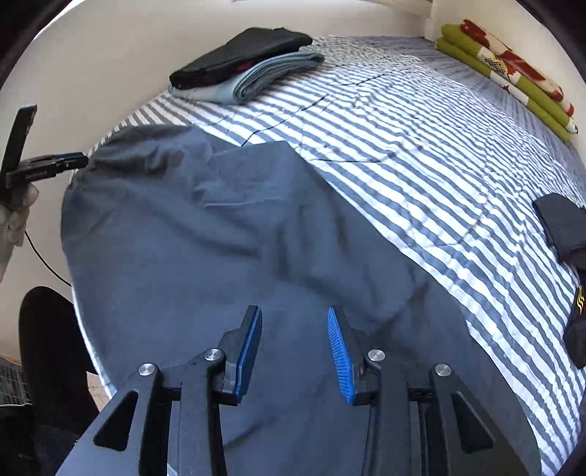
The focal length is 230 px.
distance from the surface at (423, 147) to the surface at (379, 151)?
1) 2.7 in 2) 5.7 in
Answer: 1)
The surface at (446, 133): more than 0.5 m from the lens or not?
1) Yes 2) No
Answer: 2)
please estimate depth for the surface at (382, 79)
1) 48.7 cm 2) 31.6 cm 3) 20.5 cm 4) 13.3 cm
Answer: 2)
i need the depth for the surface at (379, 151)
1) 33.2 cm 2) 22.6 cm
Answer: 2)
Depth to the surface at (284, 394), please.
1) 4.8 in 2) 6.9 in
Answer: 1)
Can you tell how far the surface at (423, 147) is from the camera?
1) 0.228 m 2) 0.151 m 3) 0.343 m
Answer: 1)
